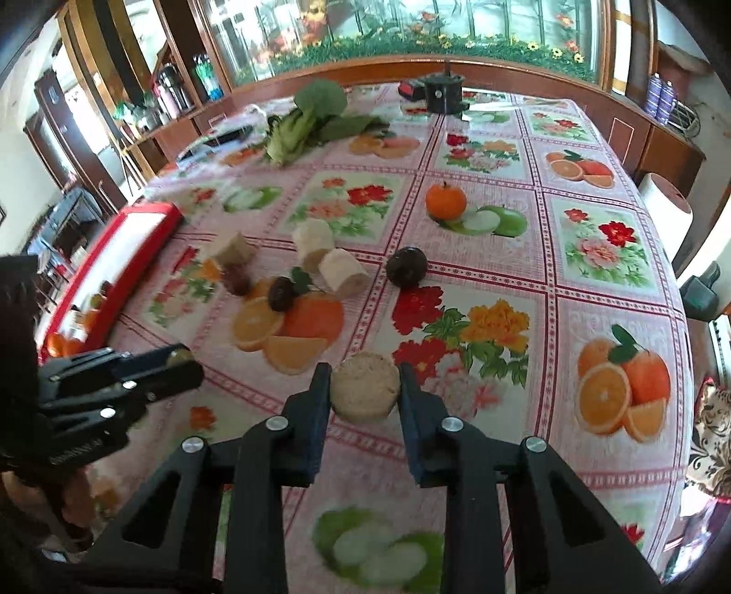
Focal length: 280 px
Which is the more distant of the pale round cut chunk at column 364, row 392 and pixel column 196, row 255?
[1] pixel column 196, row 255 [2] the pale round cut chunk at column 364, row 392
1
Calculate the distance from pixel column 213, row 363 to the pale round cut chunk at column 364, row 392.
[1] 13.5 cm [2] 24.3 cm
1
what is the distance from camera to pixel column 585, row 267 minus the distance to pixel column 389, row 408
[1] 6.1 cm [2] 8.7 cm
1
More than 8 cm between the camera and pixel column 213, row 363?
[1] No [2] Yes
2
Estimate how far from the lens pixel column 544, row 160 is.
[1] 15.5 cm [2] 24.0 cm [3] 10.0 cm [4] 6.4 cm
2
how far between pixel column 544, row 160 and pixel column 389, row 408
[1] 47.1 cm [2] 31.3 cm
2
